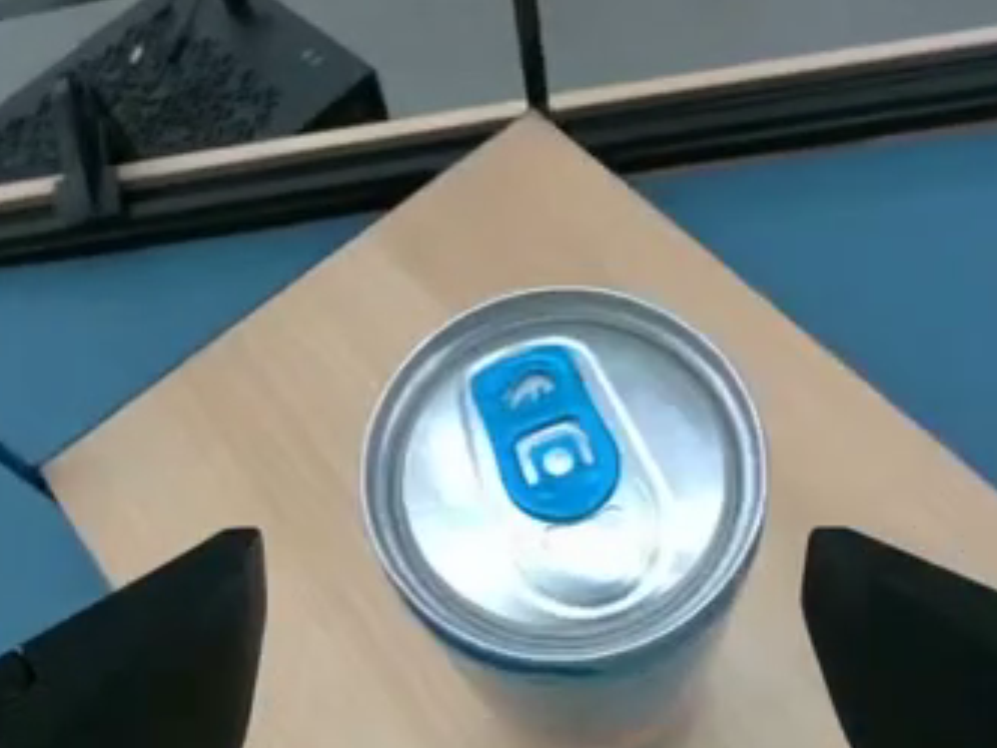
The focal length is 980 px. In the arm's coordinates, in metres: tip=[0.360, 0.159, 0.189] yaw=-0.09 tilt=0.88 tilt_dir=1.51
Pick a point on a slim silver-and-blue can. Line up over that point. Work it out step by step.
Slim silver-and-blue can: pixel (563, 521)
Spot straight below the gripper: (527, 634)
Offset right in the image ≈ 0.006 m
Offset up in the image ≈ 0.015 m
Image right, in the arm's axes = (cos(yaw), sin(yaw)) = (cos(-0.09), sin(-0.09)) = (0.996, -0.090)
Image up, in the arm's axes = (-sin(yaw), cos(yaw)) = (0.090, 0.996)
Move = offset right · image right + offset up · image up = 0.006 · (0.996, -0.090) + 0.015 · (0.090, 0.996) = (0.007, 0.014) m
New position = tip + move = (0.360, 0.159) + (0.007, 0.014) = (0.367, 0.173) m
Distance to move = √(0.007² + 0.014²) = 0.016 m
Already lined up (within 0.02 m)? 0.016 < 0.02, so yes
